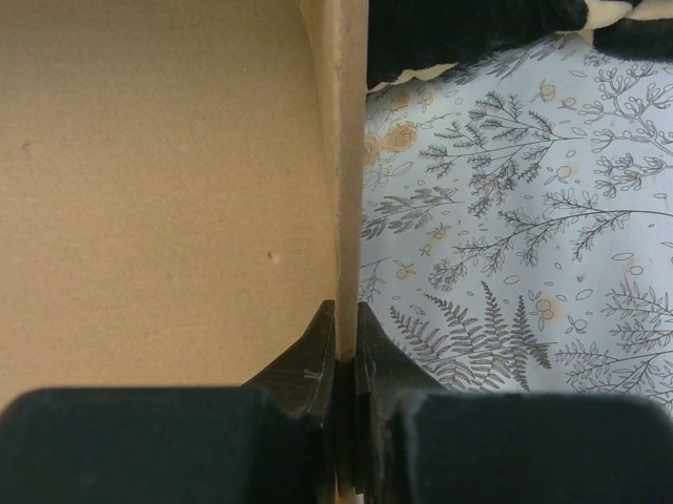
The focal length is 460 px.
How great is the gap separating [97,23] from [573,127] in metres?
0.29

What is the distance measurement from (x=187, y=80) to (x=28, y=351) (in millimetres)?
126

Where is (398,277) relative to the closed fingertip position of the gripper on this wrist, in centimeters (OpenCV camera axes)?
(4.4, 0.0, 20.4)

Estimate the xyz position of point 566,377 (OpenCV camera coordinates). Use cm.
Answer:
(13.8, 7.5, 26.6)

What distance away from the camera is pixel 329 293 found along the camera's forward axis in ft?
0.53

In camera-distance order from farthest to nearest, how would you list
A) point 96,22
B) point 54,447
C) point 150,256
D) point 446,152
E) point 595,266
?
point 446,152 → point 595,266 → point 150,256 → point 96,22 → point 54,447

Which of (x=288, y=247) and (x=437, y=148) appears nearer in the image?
(x=288, y=247)

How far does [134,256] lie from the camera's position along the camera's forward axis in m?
0.16

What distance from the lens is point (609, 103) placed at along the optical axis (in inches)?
11.88

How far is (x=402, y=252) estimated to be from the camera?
0.36 m

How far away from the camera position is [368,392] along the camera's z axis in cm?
7.8

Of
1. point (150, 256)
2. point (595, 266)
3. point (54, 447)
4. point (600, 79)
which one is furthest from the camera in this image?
point (600, 79)

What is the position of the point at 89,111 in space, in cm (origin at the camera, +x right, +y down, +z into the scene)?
(-7.8, -4.4, 14.6)

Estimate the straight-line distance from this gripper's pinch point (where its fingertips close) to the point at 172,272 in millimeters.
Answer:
64

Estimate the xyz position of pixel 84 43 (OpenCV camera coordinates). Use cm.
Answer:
(-7.6, -6.3, 13.9)

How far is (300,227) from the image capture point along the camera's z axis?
6.12 inches

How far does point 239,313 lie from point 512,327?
0.20 metres

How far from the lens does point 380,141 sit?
1.332 ft

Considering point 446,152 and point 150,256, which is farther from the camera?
point 446,152

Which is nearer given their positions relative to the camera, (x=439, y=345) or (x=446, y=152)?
(x=439, y=345)

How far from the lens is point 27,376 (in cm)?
18.6

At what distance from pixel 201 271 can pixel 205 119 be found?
2.06 inches

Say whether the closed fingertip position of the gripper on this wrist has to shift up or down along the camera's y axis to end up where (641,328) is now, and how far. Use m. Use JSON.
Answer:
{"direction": "down", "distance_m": 0.024}

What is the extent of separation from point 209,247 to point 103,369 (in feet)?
0.23

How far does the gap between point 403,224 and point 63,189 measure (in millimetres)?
256

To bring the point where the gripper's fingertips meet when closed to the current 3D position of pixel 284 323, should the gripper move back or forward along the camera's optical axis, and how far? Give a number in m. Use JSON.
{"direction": "forward", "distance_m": 0.020}

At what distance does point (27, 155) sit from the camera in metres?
0.15
